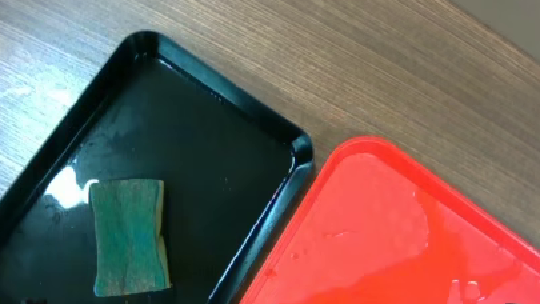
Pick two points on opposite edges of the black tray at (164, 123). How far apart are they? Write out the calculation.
True size ~ 19.7 cm
Edge pixels: (29, 165), (232, 295)
Size in pixels = sqrt((232 - 29)**2 + (295 - 165)**2) = 241 px
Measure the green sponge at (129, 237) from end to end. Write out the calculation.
True size ~ 9.0 cm
Edge pixels: (125, 180), (133, 293)
Size in pixels = sqrt((133 - 125)**2 + (293 - 180)**2) = 113 px
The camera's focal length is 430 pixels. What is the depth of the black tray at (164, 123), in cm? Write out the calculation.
Depth = focal length * true size / size in pixels = 430 * 19.7 / 241 = 35.1 cm
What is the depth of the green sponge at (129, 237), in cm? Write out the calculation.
Depth = focal length * true size / size in pixels = 430 * 9.0 / 113 = 34.2 cm
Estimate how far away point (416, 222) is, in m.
0.43
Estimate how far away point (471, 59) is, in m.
0.47
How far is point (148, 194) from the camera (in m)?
0.35
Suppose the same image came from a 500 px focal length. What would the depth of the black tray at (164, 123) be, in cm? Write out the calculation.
Depth = focal length * true size / size in pixels = 500 * 19.7 / 241 = 40.9 cm
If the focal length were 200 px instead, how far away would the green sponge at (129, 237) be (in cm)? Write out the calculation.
Depth = focal length * true size / size in pixels = 200 * 9.0 / 113 = 15.9 cm
